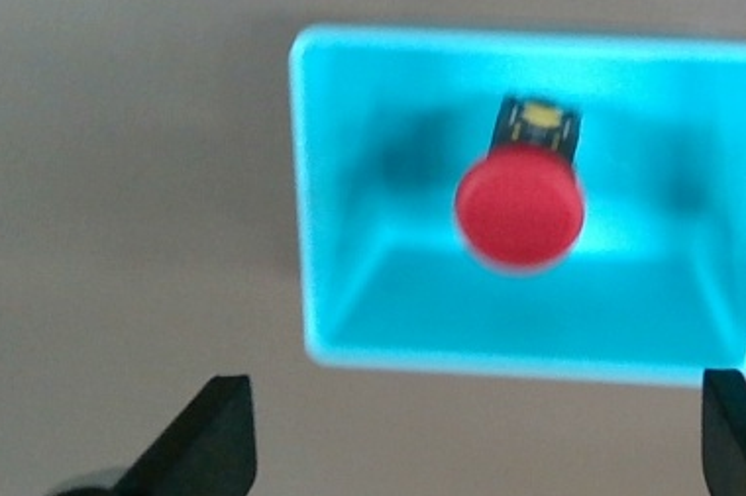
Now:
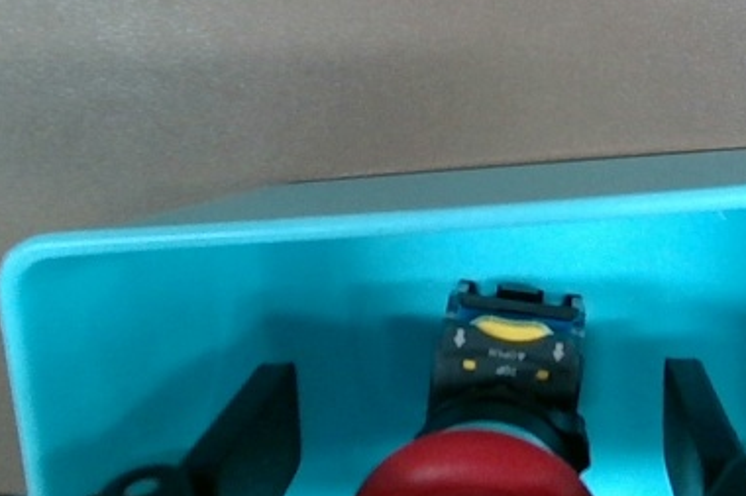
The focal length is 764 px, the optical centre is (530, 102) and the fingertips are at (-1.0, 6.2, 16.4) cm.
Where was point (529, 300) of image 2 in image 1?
[547, 107]
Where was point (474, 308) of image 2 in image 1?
[518, 104]
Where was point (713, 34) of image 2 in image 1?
out of view
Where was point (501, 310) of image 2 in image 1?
[536, 102]
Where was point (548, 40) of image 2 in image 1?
out of view
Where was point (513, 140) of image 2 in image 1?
[543, 6]
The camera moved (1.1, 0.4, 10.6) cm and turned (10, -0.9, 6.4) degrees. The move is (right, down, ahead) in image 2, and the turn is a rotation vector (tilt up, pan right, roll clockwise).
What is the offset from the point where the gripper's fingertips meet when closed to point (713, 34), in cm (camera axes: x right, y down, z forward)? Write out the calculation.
Match in image 1: out of view, so can't triangulate
Depth ~ 17.1 cm
Right of the camera = (x - centre x) * depth / focal length = (713 - 530) * 17.1 / 764 = 4.1 cm
Down from the camera = (y - centre y) * depth / focal length = (34 - 102) * 17.1 / 764 = -1.5 cm
Offset = (right, down, depth) - fingertips = (4.1, -1.5, 17.1) - (-1.0, 6.2, 16.4) = (5.1, -7.7, 0.7) cm
Between the fingers? no
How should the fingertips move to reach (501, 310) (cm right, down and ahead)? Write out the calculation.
Match in image 1: (536, 102)
Lens distortion: small
Corrected for the turn = (536, 102) rotated by (-10, 0.9, -6.4) degrees = (556, 235)
Parallax in y = 235 - 310 = -75 px
Pixels from centre = 235 - 102 = 133 px
Depth = (focal length * move down - pixels from centre * move ahead) / parallax = (764 * 0.4 - 133 * 10.6) / (-75) = (305.6 - 1409.8) / (-75) = -1104.2 / (-75) = 14.7 cm
Right of the camera = (x - centre x) * depth / focal length = (501 - 530) * 14.7 / 764 = -0.6 cm
Down from the camera = (y - centre y) * depth / focal length = (310 - 102) * 14.7 / 764 = 4.0 cm
Offset = (right, down, depth) - fingertips = (-0.6, 4.0, 14.7) - (-1.0, 6.2, 16.4) = (0.4, -2.2, -1.7) cm
Between the fingers? no
